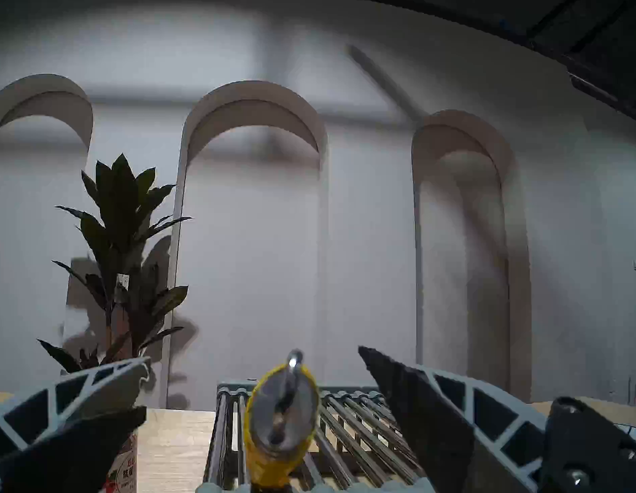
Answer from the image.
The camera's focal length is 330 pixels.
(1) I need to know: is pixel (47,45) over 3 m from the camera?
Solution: No.
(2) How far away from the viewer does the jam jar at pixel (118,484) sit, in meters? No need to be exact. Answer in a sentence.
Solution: The jam jar at pixel (118,484) sits about 0.2 m away.
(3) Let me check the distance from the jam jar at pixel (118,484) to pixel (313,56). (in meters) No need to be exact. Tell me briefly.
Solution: roughly 2.2 m
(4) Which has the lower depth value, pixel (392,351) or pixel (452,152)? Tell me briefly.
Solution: Pixel (392,351).
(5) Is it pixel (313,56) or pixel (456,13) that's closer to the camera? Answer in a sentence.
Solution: That's pixel (313,56).
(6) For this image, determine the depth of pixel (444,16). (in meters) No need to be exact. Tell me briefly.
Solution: 2.4 m or so.
